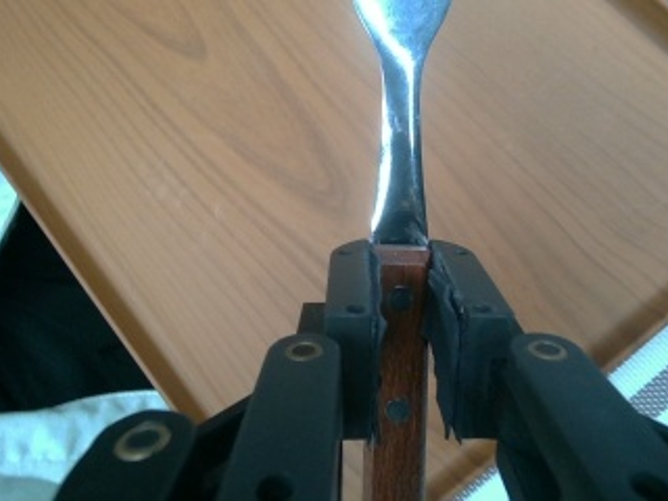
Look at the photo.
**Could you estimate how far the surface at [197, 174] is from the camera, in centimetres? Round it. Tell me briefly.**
Looking through the camera, the surface at [197, 174] is about 23 centimetres away.

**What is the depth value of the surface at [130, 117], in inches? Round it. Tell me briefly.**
Relative to the camera, the surface at [130, 117] sits at a depth of 9 inches.

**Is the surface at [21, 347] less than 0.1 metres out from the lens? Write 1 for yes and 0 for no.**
0

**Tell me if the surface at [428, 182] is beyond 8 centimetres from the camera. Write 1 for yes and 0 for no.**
1

